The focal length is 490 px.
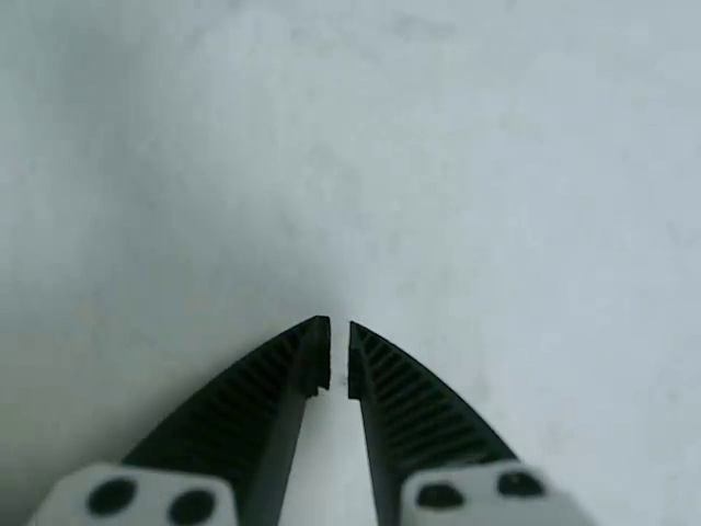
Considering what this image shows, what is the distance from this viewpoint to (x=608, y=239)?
0.145 metres

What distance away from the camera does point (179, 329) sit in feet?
0.442

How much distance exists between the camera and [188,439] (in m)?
0.089

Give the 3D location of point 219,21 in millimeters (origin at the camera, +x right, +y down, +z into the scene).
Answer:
(-41, -70, 144)

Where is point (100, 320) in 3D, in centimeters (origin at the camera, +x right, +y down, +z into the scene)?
(-7.0, 1.5, 13.4)

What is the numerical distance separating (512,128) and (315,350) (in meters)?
0.087

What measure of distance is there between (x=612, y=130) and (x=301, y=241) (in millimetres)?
98

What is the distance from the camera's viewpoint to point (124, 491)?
7.4 cm

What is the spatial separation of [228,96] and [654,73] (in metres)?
0.129

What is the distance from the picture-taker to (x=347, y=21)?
14.7 centimetres

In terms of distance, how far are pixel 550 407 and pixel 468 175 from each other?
69 millimetres

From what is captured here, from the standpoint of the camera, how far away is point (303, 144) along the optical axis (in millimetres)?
142

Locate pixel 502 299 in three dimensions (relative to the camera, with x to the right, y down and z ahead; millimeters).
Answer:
(40, 10, 141)

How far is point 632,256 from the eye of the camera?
14.5cm

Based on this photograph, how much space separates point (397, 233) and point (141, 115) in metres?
0.079

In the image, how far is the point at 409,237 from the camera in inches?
5.55

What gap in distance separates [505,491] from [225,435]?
0.162 ft

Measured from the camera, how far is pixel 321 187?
14.1cm
